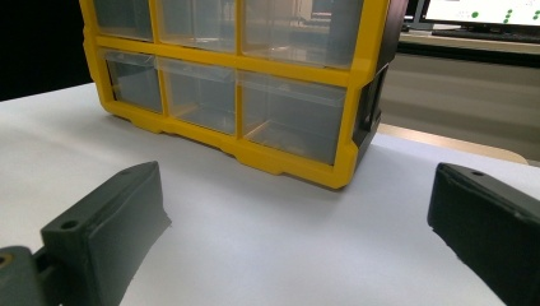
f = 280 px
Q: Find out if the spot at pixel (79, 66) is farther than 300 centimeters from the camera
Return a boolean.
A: False
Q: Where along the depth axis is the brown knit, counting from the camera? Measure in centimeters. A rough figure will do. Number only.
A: Brown knit not found
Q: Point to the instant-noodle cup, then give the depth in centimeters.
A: No instant-noodle cup in this image
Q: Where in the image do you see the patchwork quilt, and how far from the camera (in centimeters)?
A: No patchwork quilt in this image
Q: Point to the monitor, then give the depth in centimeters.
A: (483, 13), 137 centimeters
